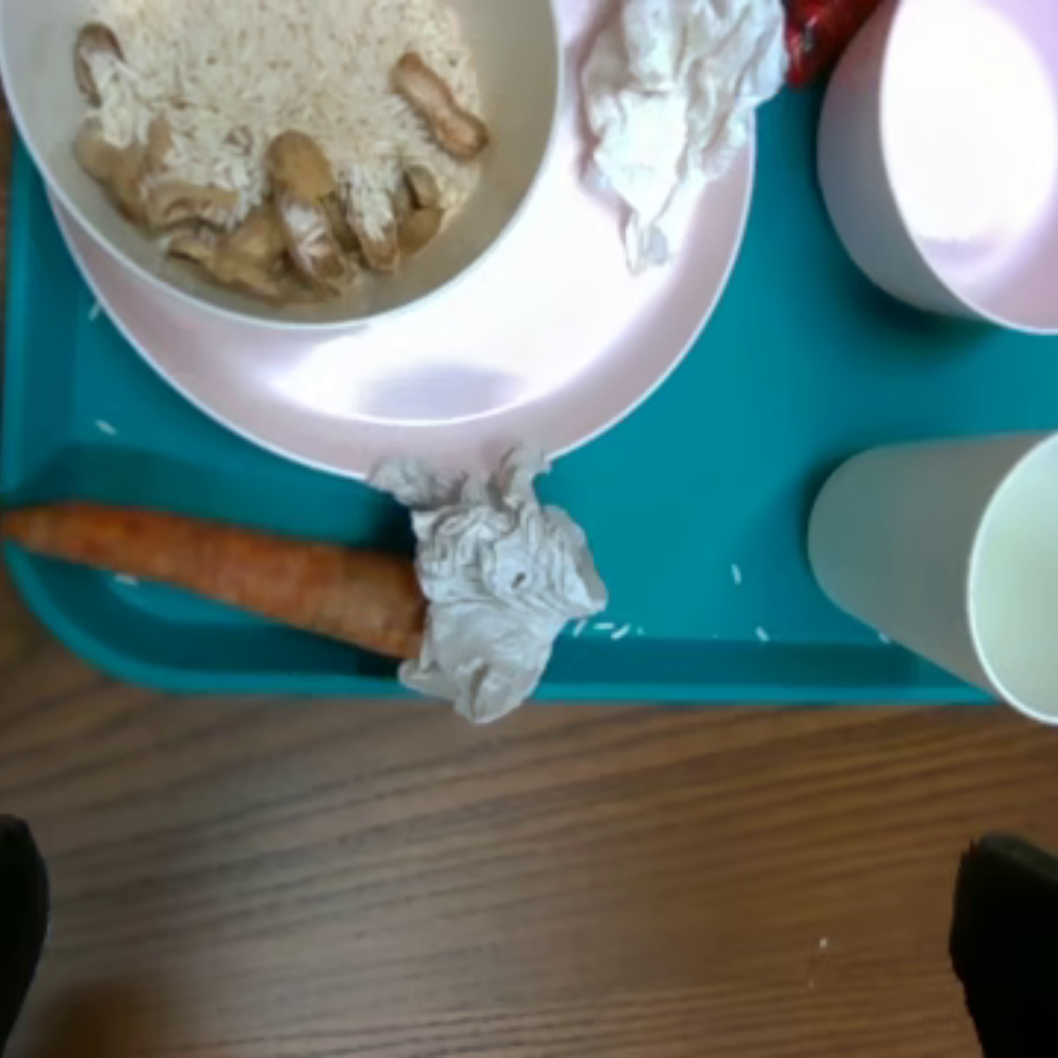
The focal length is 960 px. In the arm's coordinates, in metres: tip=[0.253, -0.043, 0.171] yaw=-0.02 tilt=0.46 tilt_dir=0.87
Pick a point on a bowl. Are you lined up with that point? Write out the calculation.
Bowl: pixel (1018, 119)
Going straight down, the gripper lands at: (318, 602)
Error right in the picture ≈ 0.227 m
Error up in the picture ≈ 0.147 m
Picture right, in the arm's axes = (cos(yaw), sin(yaw)) = (cos(-0.02), sin(-0.02)) = (1.000, -0.020)
Picture up, in the arm's axes = (-sin(yaw), cos(yaw)) = (0.020, 1.000)
Move = error right × picture right + error up × picture up = 0.227 × (1.000, -0.020) + 0.147 × (0.020, 1.000) = (0.230, 0.142) m
New position = tip + move = (0.253, -0.043) + (0.230, 0.142) = (0.483, 0.099) m
Distance to move = √(0.230² + 0.142²) = 0.270 m
Lined up (within 0.02 m)? 0.270 ≥ 0.02, so no
